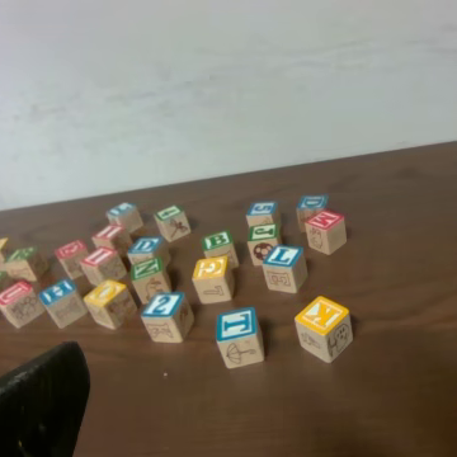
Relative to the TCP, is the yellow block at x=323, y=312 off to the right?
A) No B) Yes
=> B
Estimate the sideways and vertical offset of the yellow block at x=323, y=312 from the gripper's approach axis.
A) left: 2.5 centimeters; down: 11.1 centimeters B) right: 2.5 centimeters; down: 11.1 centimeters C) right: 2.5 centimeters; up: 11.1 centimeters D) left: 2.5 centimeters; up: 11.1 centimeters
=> B
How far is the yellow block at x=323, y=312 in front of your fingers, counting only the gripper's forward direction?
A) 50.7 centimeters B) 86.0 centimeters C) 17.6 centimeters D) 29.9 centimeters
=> C
